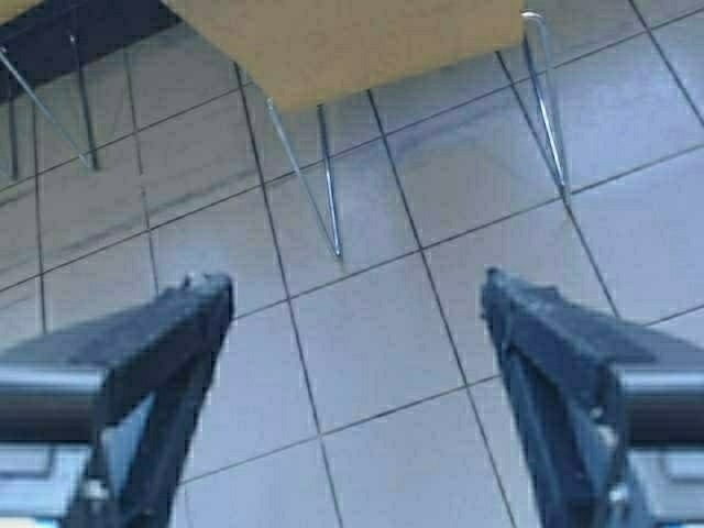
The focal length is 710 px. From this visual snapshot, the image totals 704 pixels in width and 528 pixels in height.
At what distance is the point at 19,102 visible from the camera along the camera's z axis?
1.781 metres

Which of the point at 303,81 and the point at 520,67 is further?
the point at 520,67

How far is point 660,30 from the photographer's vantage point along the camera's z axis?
1417 millimetres

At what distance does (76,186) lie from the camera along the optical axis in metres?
1.634

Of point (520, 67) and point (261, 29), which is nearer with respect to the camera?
point (261, 29)

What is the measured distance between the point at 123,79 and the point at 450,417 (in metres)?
1.134

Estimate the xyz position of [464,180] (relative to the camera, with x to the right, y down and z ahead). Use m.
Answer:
(0.161, -0.131, 1.417)

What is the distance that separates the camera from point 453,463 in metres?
1.234

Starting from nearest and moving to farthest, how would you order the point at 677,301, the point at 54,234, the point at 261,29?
the point at 261,29, the point at 677,301, the point at 54,234

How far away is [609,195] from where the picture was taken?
4.409 ft

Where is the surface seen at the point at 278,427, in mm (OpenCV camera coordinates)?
(-197, 339, 1326)

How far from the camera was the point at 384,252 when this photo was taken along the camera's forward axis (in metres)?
1.405

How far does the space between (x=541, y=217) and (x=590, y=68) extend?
1.097 ft

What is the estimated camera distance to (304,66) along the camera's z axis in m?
0.896

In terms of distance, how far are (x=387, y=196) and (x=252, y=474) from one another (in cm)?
59.7

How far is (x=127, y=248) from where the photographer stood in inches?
60.72

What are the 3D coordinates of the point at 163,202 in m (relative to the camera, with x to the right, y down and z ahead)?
(-0.486, -0.096, 1.561)

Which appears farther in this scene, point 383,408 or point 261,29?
point 383,408

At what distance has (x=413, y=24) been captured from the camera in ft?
2.806

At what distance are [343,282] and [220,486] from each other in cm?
44.7

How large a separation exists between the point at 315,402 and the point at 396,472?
202 millimetres

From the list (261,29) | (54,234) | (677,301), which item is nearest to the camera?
(261,29)

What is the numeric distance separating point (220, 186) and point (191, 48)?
395 mm
